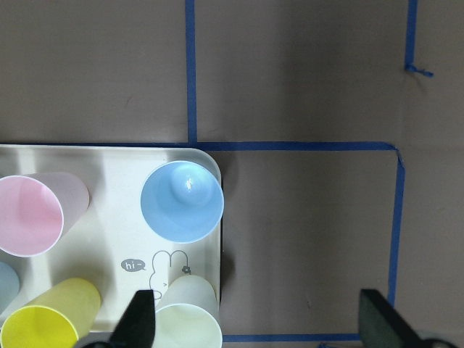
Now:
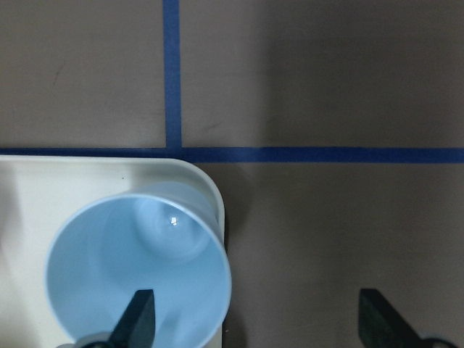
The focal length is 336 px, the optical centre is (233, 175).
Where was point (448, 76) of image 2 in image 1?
[345, 101]
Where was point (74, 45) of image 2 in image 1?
[138, 86]
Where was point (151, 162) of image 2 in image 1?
[180, 150]
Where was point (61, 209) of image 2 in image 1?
[129, 178]
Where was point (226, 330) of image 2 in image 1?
[223, 250]
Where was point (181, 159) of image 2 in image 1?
[196, 148]
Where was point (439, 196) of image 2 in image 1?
[345, 169]
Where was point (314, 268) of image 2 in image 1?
[274, 212]
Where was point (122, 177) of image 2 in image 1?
[163, 159]
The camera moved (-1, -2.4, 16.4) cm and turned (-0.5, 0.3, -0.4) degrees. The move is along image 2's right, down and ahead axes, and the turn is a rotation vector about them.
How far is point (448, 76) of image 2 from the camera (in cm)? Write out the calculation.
Same point in image 1: (345, 101)
Lens distortion: small
With the camera's turn undone = (345, 101) rotated by (0.5, -0.3, 0.4) degrees = (344, 99)
Shift in x = 344 − 448 = -104 px
Pixels from centre = 344 − 233 = 111 px
Depth = (focal length × move right − pixels from centre × move ahead) / shift = (336 × (-1) − 111 × 16.4) / (-104) = (-336 − 1820.4) / (-104) = -2156.4 / (-104) = 20.7 cm
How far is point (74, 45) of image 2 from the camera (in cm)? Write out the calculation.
Same point in image 1: (138, 86)
Lens distortion: small
With the camera's turn undone = (138, 86) rotated by (0.5, -0.3, 0.4) degrees = (137, 82)
Shift in x = 137 − 74 = 63 px
Pixels from centre = 137 − 233 = -96 px
Depth = (focal length × move right − pixels from centre × move ahead) / shift = (336 × (-1) − (-96) × 16.4) / 63 = (-336 − (-1574.4)) / 63 = 1238.4 / 63 = 19.7 cm
